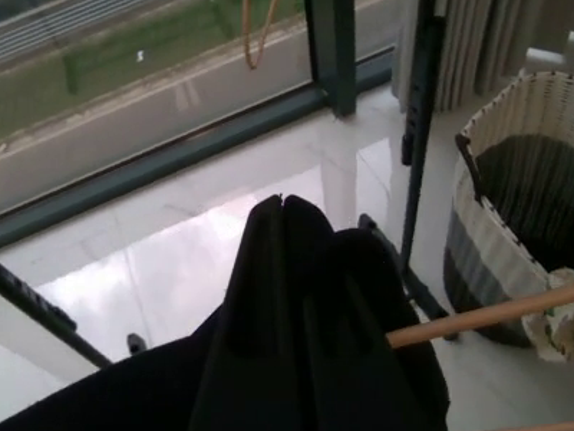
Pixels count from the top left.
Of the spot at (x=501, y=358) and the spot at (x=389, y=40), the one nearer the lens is the spot at (x=501, y=358).
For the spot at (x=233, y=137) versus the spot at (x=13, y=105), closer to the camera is the spot at (x=13, y=105).
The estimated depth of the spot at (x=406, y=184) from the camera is one hundred forty-four centimetres.
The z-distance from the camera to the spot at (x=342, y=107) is one hundred sixty centimetres.
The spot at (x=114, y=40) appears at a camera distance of one hundred twenty-seven centimetres.
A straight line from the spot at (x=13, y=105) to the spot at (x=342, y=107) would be one hundred one centimetres long.
